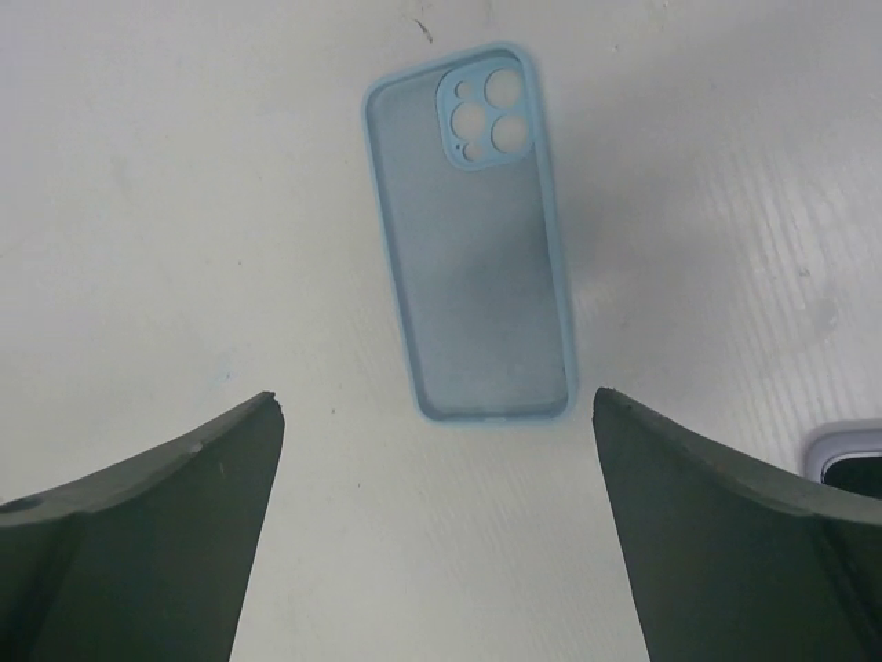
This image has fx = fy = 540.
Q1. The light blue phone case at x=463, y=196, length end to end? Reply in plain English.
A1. The estimate for the length of the light blue phone case at x=463, y=196 is 6.6 inches.

